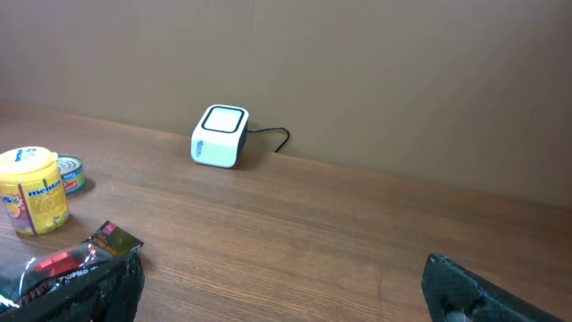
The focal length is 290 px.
The distance between the lens and the spot at pixel x=138, y=185 is 46.6 centimeters.
The actual distance between the spot at pixel x=153, y=26 and the spot at pixel x=299, y=33 is close to 31.4 centimeters.
The 3D distance between the spot at pixel x=184, y=267 and the spot at pixel x=296, y=255 comes to 13.4 centimeters.
The camera sees the spot at pixel x=63, y=20 at a depth of 64.0 centimeters.
